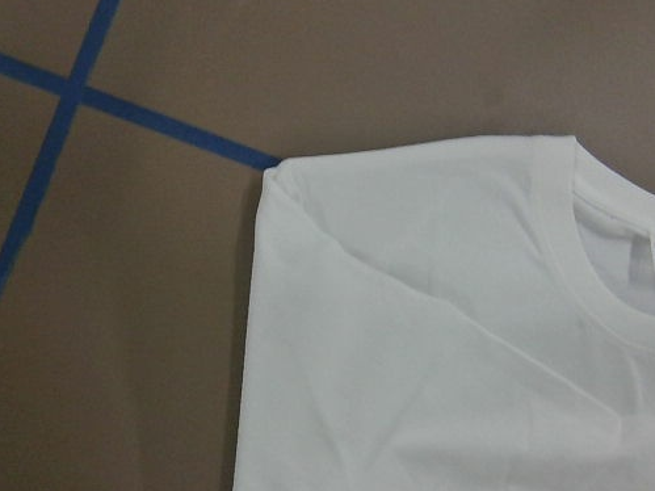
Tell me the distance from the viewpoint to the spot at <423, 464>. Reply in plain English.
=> The depth of the spot at <423, 464> is 33 centimeters.
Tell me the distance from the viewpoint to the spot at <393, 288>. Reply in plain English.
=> The depth of the spot at <393, 288> is 34 centimeters.
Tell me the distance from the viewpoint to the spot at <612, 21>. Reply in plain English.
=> The depth of the spot at <612, 21> is 40 centimeters.
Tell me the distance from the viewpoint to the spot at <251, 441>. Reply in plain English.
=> The depth of the spot at <251, 441> is 30 centimeters.
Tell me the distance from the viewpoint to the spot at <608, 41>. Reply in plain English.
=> The depth of the spot at <608, 41> is 40 centimeters.
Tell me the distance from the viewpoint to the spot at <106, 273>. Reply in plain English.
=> The depth of the spot at <106, 273> is 30 centimeters.
